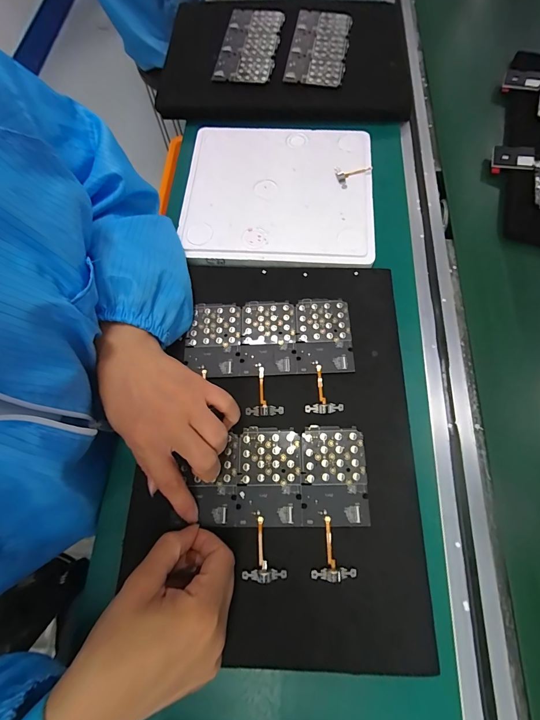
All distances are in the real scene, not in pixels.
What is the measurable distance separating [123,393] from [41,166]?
17.2cm

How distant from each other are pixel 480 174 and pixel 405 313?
0.242 meters

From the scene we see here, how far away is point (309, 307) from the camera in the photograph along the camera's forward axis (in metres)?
0.333

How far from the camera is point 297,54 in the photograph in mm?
441

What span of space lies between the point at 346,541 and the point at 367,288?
0.794 ft

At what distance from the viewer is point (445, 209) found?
1.299 feet

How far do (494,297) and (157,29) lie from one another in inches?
40.48

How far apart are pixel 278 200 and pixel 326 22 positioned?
338 millimetres

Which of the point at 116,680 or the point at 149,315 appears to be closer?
the point at 116,680

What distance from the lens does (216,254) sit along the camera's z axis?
361 mm

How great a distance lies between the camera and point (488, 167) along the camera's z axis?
0.398m

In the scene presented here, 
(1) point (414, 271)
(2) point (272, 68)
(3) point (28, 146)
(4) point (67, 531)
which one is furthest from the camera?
(2) point (272, 68)

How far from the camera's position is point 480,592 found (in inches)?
10.41

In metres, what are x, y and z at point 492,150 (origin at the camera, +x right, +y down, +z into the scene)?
(0.290, -0.273, 0.398)

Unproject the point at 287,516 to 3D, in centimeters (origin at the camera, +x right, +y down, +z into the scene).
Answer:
(1.6, 12.9, 27.5)

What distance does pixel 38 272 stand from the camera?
0.725 feet

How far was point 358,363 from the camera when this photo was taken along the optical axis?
31.4 cm

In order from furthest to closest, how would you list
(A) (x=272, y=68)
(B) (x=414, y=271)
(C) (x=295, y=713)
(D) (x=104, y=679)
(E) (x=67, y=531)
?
(A) (x=272, y=68) > (B) (x=414, y=271) > (E) (x=67, y=531) > (C) (x=295, y=713) > (D) (x=104, y=679)

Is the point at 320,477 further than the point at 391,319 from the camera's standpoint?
No

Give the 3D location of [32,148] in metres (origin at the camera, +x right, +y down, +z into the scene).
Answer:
(-0.159, -0.142, 0.218)

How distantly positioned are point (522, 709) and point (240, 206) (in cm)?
51.2

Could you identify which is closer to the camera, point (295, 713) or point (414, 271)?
point (295, 713)

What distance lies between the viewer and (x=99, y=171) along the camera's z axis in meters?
0.296
